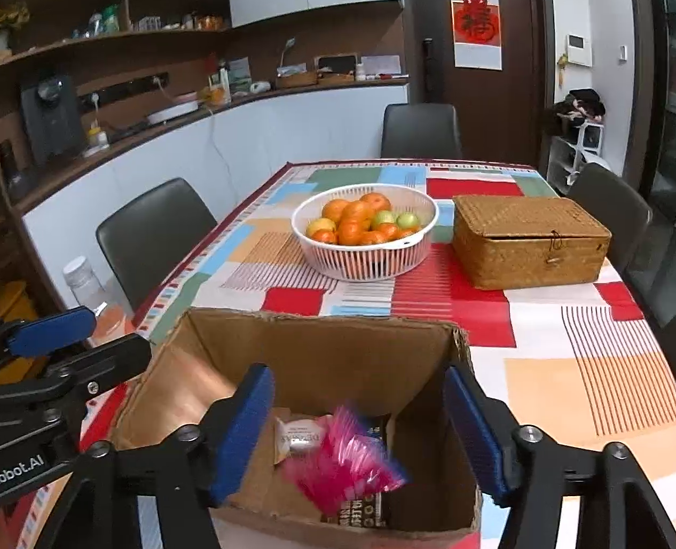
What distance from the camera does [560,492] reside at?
0.049 metres

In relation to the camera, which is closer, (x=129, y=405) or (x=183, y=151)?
(x=129, y=405)

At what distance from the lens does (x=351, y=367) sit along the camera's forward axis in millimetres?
263

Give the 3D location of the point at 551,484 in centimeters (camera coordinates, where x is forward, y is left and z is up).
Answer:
(5.2, -4.8, -4.8)

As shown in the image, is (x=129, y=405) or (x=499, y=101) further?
(x=499, y=101)

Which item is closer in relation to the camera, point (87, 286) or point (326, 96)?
point (87, 286)

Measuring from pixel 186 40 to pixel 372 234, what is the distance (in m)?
2.001

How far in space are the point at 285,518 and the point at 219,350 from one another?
18.7 cm

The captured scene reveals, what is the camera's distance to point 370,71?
176.5 cm

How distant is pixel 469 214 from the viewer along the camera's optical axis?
1.555 feet

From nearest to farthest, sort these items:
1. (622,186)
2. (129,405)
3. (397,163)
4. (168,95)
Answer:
(129,405) < (622,186) < (397,163) < (168,95)

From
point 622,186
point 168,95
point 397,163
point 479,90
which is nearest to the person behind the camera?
point 622,186

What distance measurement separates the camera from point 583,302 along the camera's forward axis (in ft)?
1.334

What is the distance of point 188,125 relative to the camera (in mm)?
1240

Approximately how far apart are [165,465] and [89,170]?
3.696 ft

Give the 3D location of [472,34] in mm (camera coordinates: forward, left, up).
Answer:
(1629, -865, 1609)

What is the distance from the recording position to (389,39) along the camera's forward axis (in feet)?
5.416

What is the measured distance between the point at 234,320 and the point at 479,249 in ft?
1.131

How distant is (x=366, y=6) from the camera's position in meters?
1.478

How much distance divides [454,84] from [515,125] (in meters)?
0.528

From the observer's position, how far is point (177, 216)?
0.879 metres

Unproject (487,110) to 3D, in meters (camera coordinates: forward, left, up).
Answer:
(1.931, -1.030, 1.157)

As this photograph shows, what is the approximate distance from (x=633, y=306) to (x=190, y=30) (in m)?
2.156
